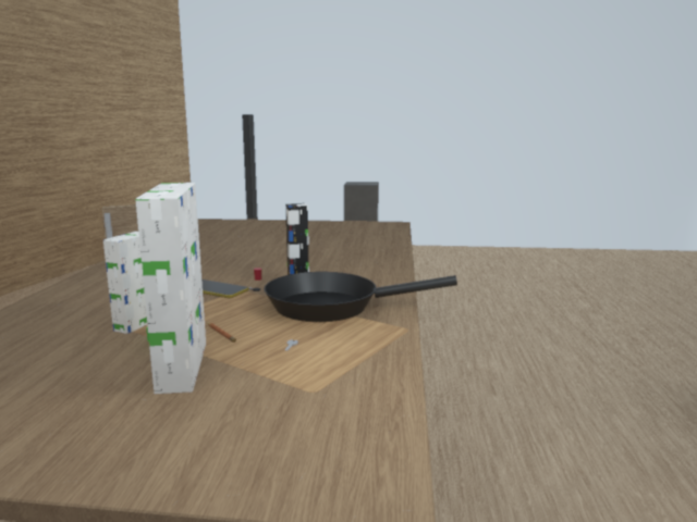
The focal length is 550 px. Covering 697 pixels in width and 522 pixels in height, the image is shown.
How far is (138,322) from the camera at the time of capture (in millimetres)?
1053

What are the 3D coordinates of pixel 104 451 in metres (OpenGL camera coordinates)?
(-0.299, -0.234, -0.662)

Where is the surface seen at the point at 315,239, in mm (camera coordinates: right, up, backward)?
(-111, 71, -1842)

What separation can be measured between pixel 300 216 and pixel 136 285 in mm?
397

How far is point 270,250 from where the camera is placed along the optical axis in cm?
168.9

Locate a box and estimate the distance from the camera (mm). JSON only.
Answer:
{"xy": [125, 282], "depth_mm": 1010}

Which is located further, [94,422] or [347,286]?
[347,286]

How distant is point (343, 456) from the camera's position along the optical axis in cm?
66.2

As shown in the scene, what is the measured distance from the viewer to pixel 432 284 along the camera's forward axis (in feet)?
3.768

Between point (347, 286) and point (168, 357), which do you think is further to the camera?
point (347, 286)

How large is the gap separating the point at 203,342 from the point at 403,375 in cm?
34.9

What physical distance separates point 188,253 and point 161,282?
0.239 ft

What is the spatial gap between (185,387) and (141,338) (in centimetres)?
25.0

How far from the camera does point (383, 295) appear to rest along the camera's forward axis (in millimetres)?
1161

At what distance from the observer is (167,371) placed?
796 millimetres

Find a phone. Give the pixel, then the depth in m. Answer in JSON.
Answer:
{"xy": [222, 288], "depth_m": 1.280}

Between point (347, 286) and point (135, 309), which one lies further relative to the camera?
point (347, 286)

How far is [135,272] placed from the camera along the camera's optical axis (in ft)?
3.385

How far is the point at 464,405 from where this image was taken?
2.499m
